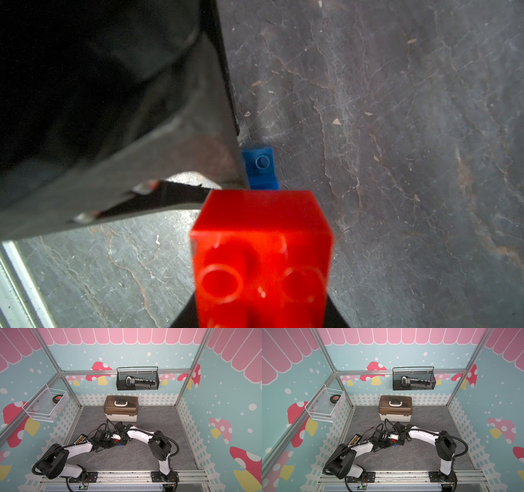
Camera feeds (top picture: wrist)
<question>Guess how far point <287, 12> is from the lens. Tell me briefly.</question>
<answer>It's about 5.0 in away.</answer>
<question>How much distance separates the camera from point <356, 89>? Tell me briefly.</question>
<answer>It's about 5.3 in away.</answer>
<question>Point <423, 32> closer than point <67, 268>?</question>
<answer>yes</answer>
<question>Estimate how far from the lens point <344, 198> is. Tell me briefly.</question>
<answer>5.8 in, roughly.</answer>
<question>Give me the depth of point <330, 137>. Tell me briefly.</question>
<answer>It's roughly 5.5 in from the lens.</answer>
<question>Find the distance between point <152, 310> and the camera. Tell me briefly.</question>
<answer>Maybe 6.5 in.</answer>
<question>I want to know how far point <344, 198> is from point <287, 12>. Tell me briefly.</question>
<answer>5.3 in or so.</answer>
